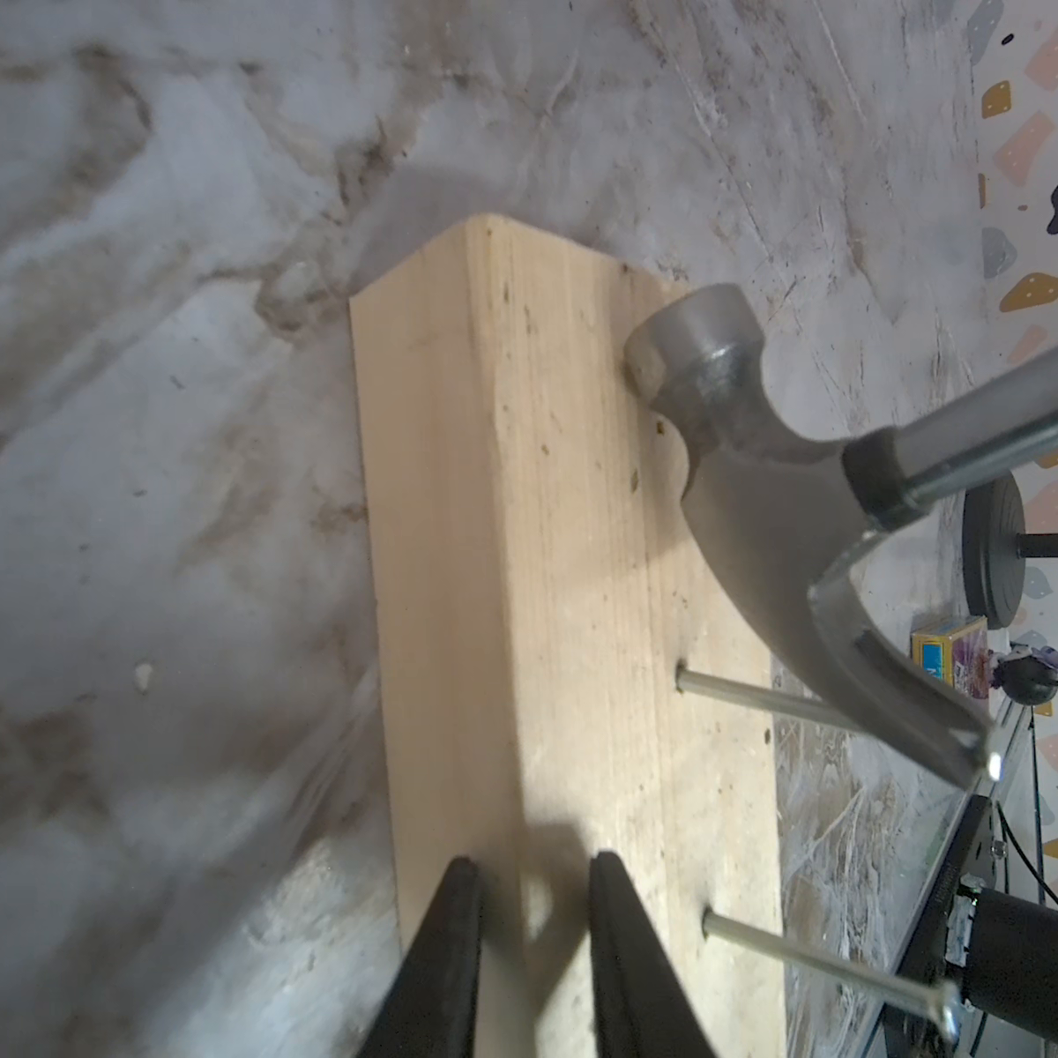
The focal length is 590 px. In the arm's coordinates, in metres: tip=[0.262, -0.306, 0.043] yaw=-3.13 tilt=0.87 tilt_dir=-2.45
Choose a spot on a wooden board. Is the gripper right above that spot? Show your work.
Wooden board: at (552, 592)
Spot straight below the gripper: (532, 885)
Gap right in the picture ≈ 0.000 m
Gap up in the picture ≈ 0.044 m
Picture right, in the arm's axes = (cos(yaw), sin(yaw)) = (cos(-3.13), sin(-3.13)) = (-1.000, -0.012)
Picture up, in the arm's axes = (-sin(yaw), cos(yaw)) = (0.012, -1.000)
Move = gap right × picture right + gap up × picture up = 0.000 × (-1.000, -0.012) + 0.044 × (0.012, -1.000) = (0.001, -0.044) m
Target = tip + move = (0.262, -0.306) + (0.001, -0.044) = (0.263, -0.350) m
Distance to move = √(0.001² + (-0.044)²) = 0.044 m
Lined up (within 0.02 m)? 0.044 ≥ 0.02, so no
